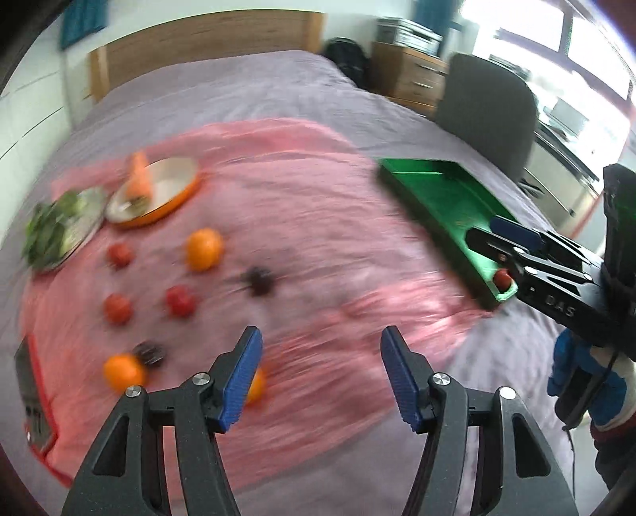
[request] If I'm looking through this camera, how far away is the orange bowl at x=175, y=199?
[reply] 11.2 inches
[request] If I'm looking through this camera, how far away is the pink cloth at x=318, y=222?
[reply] 11.2 inches
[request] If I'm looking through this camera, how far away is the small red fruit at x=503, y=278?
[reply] 9.9 inches
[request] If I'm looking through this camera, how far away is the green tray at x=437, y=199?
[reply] 14.9 inches
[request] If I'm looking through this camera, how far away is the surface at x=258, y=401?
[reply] 6.6 inches
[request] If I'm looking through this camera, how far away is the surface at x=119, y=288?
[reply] 8.3 inches
